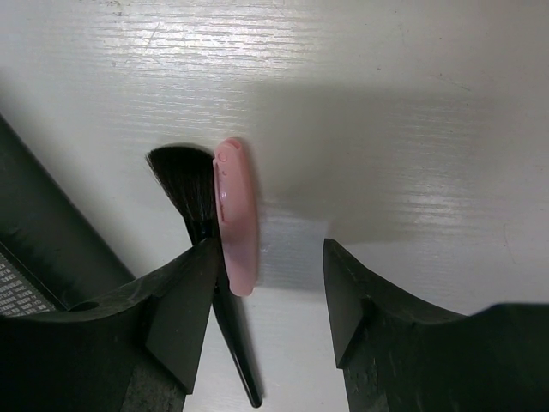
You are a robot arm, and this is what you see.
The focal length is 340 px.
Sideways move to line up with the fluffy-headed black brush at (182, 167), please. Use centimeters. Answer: 3.6 cm to the left
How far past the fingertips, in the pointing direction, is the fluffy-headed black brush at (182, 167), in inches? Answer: 0.8 in
